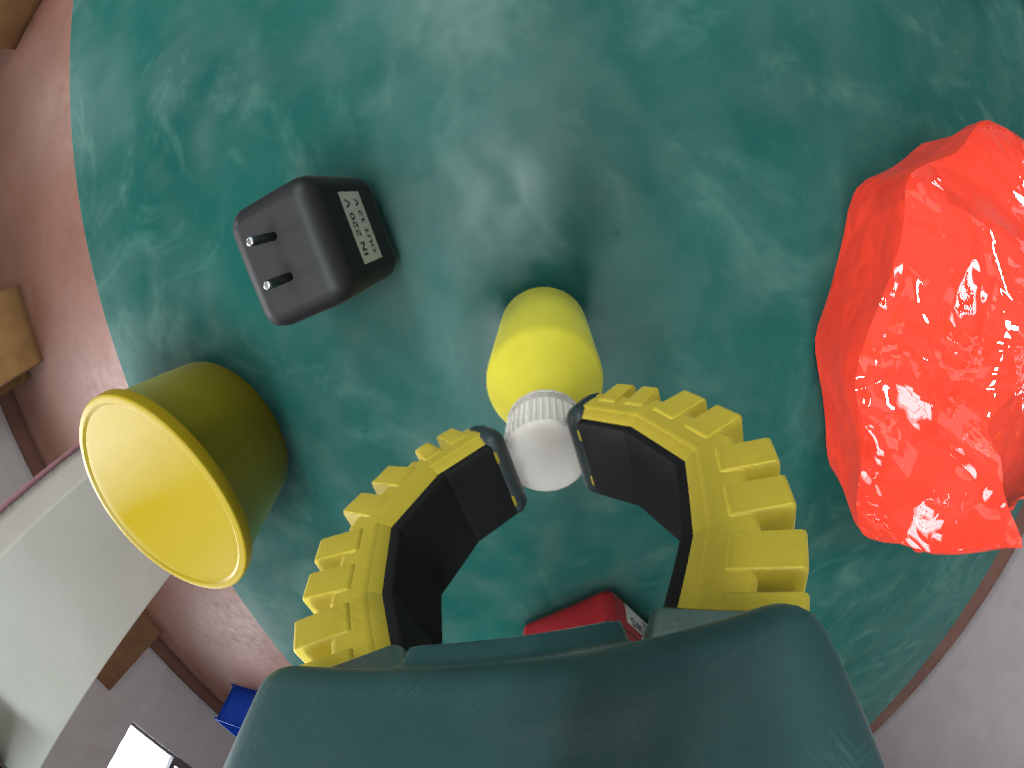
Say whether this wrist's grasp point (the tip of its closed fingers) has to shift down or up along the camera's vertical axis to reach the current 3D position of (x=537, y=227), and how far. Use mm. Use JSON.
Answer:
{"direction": "up", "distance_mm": 102}

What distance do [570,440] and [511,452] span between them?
18 mm

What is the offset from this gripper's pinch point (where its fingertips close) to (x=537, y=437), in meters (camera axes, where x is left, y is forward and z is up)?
(0.003, -0.010, 0.004)

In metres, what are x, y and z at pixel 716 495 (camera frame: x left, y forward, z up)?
(-0.037, 0.074, -0.020)

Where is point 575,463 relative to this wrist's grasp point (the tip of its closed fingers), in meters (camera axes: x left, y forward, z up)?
(-0.008, -0.007, -0.005)

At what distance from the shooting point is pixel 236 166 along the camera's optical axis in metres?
0.219

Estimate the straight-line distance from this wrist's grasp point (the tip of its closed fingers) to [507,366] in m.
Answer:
0.039

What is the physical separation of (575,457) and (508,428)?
0.87 inches

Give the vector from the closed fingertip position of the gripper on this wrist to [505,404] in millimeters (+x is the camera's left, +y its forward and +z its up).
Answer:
(13, 23, 12)

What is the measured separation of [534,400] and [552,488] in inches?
1.10

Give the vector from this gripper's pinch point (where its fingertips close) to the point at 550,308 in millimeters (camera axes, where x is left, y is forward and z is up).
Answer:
(-7, 58, 53)

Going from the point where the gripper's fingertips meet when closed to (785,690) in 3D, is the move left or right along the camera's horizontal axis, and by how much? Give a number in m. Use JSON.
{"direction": "right", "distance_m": 0.016}

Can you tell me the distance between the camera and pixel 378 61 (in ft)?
0.637

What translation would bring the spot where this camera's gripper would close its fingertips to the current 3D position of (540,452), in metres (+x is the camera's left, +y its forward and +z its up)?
(0.002, -0.008, -0.001)

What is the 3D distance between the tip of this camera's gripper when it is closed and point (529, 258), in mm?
130

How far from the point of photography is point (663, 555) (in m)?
0.316

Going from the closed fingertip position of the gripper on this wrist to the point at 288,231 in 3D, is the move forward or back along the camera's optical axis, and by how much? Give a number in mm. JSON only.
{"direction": "forward", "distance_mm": 24}

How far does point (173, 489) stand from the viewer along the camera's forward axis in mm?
212

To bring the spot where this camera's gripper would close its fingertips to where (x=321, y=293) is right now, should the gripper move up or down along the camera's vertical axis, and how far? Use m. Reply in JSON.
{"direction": "up", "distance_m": 0.057}

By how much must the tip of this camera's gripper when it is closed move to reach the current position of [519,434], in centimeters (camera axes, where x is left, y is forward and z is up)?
(0.8, -1.0, 0.5)
